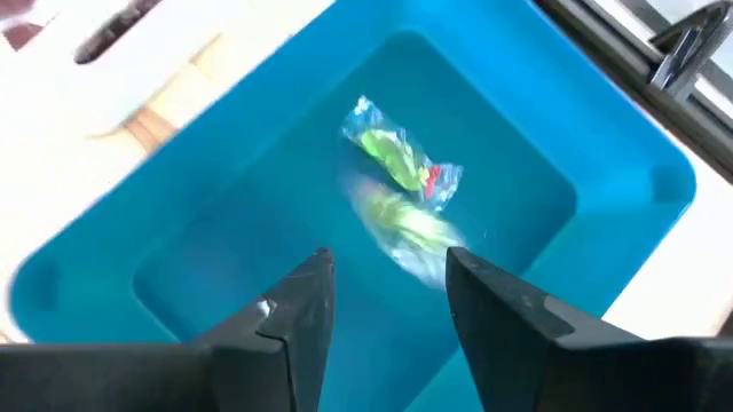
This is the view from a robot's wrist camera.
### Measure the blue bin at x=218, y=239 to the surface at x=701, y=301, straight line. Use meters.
0.304 m.

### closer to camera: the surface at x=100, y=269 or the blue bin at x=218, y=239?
The surface at x=100, y=269.

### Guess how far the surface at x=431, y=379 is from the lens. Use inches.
8.4 in.

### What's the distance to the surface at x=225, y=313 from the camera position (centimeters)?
20.7 cm.

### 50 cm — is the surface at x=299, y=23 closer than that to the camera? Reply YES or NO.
YES.

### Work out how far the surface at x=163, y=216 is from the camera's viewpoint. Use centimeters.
19.3 cm.

